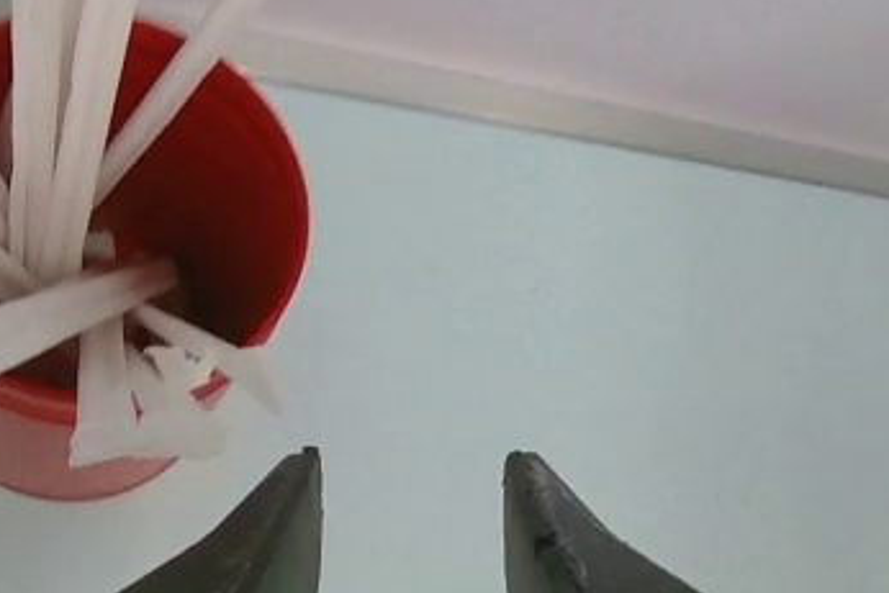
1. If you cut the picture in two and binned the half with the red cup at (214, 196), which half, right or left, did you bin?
left
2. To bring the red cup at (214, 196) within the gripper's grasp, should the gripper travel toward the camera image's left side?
yes
